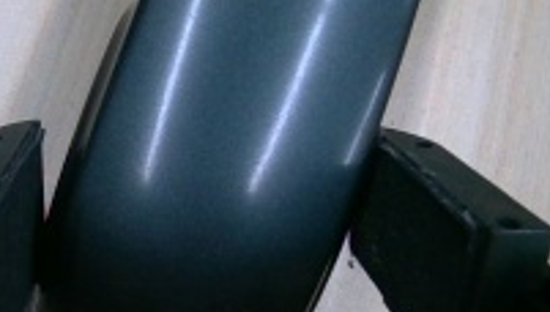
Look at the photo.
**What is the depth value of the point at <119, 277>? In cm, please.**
~8.3 cm.

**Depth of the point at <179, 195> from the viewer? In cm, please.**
~8.5 cm.

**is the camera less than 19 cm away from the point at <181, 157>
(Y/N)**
Y.

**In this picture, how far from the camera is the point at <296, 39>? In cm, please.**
~9.2 cm.

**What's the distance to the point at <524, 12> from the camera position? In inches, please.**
~7.7 in.

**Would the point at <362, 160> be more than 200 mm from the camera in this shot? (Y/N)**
N.

